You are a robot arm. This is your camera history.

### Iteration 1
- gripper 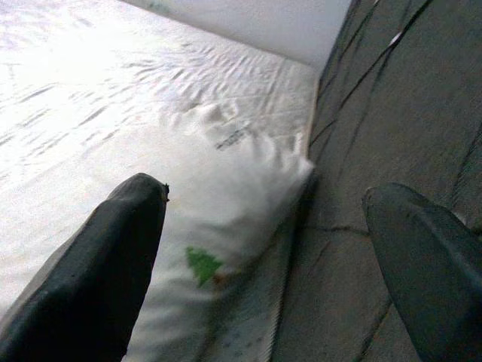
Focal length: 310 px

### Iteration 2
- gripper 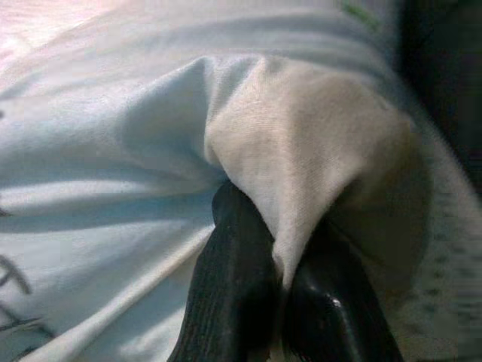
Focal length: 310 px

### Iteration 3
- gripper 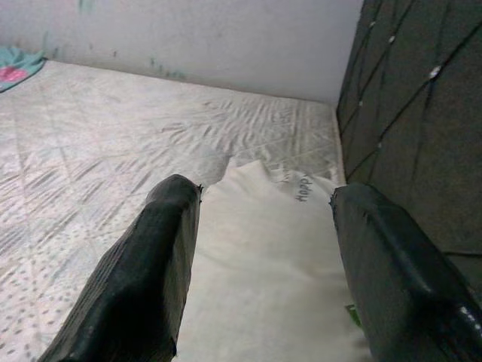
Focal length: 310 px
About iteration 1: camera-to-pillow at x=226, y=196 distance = 40.4 centimeters
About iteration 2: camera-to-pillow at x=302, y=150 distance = 6.2 centimeters
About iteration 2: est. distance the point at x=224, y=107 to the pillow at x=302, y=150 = 2.5 centimeters
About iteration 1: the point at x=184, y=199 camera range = 37.2 centimeters
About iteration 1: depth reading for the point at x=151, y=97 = 80.7 centimeters
